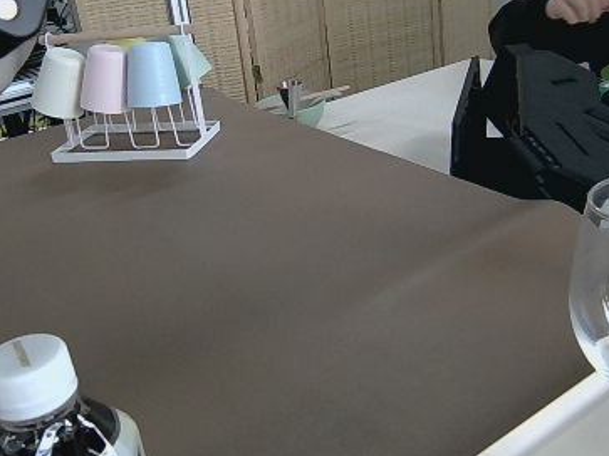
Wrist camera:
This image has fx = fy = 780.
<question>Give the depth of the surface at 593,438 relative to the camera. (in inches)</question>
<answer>19.6 inches</answer>
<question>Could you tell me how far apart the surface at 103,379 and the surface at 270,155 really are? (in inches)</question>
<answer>19.9 inches</answer>
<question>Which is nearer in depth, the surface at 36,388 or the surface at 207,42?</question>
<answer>The surface at 36,388</answer>
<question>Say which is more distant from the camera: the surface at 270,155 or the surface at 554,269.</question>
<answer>The surface at 270,155</answer>
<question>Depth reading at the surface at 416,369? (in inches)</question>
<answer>23.1 inches</answer>
